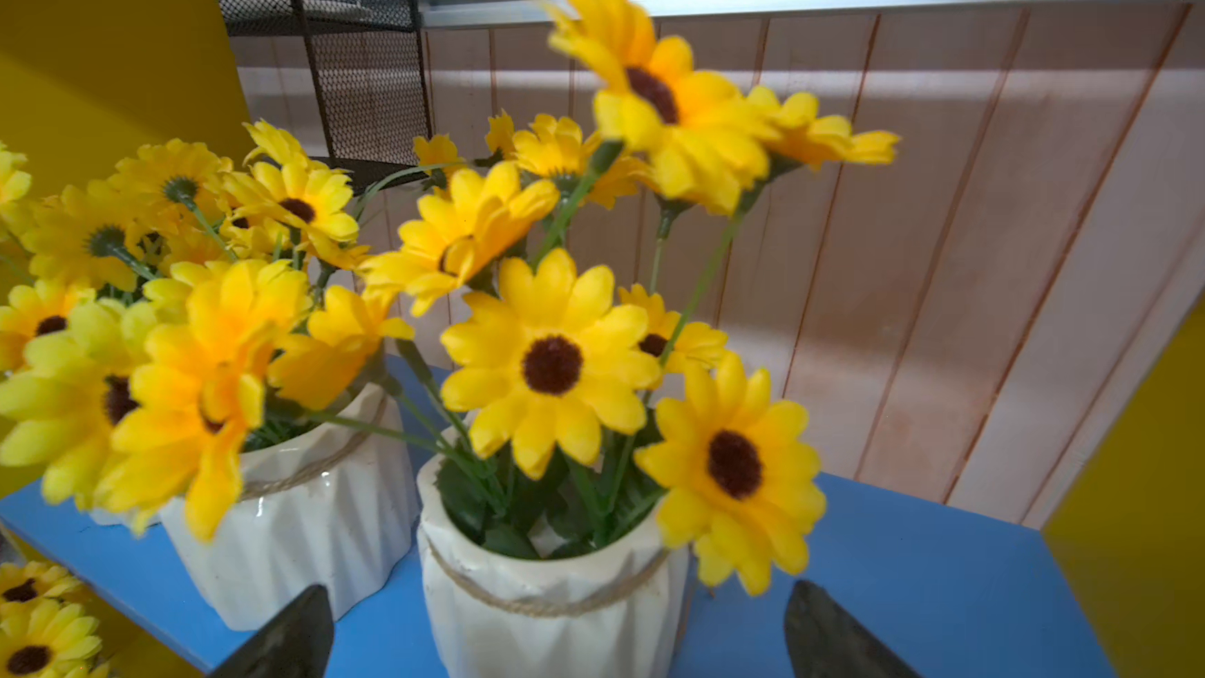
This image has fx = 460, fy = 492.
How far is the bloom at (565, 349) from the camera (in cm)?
8.6
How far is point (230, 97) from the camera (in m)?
0.290
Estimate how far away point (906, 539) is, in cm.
22.1
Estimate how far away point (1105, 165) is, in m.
0.279
